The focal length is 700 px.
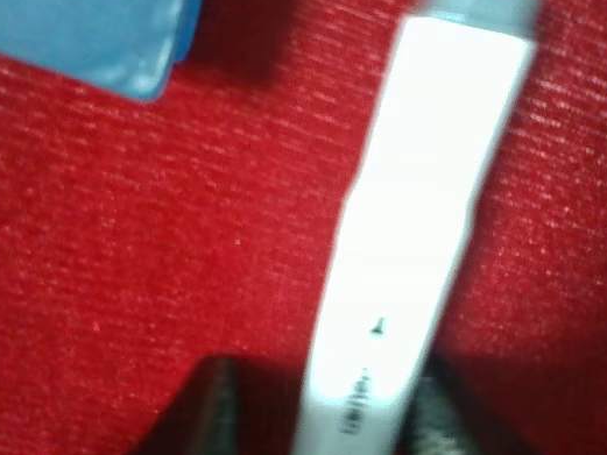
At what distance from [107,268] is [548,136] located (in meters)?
0.071

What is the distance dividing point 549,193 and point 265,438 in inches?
2.53

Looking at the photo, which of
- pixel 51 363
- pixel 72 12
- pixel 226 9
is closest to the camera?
pixel 72 12

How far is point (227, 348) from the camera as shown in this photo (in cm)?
11.9

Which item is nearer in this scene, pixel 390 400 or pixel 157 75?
pixel 157 75

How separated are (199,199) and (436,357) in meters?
0.046

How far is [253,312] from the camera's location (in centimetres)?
11.6

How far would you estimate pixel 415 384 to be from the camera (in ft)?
0.357

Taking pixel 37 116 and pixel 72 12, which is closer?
pixel 72 12

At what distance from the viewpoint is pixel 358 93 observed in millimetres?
102

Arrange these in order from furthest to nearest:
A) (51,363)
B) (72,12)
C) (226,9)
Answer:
(51,363)
(226,9)
(72,12)

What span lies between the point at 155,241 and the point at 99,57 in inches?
1.58

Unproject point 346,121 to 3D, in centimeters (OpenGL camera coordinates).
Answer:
(0.6, 1.6, -10.3)

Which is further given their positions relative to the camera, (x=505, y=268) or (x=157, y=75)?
(x=505, y=268)

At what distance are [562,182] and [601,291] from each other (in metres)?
0.020

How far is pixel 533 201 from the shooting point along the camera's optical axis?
0.108 m

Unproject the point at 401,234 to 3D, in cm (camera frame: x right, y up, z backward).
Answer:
(1.3, -0.1, -9.7)

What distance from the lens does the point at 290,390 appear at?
12.2cm

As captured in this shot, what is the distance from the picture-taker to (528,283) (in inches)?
4.47

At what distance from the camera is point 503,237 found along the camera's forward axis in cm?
11.1

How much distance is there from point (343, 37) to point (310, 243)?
0.105ft

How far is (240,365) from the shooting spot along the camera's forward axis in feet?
0.395

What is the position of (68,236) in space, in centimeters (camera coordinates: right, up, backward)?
(-3.8, -0.1, -11.2)
